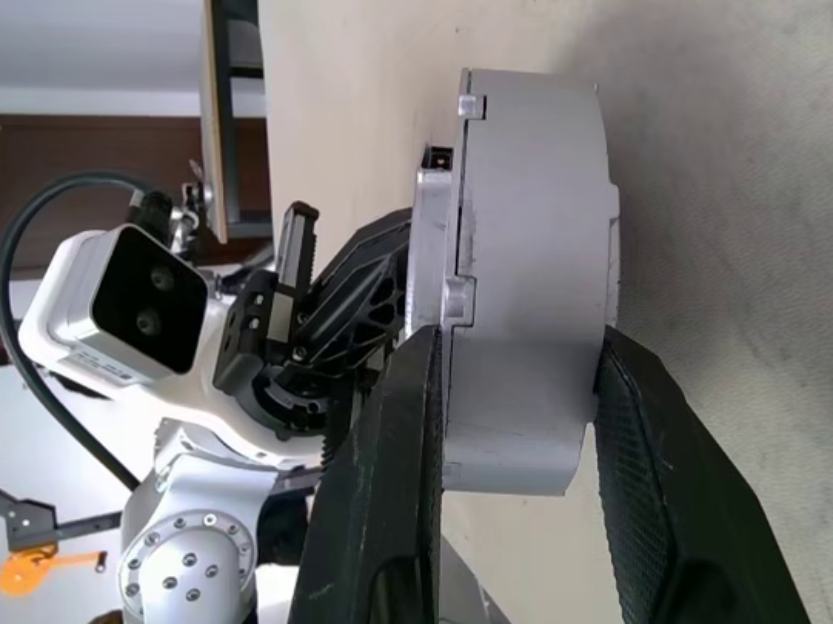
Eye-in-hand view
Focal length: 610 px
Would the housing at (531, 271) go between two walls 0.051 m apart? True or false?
True.

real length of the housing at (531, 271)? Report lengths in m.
0.072 m or so.

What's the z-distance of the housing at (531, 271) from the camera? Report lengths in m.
0.090 m or so.

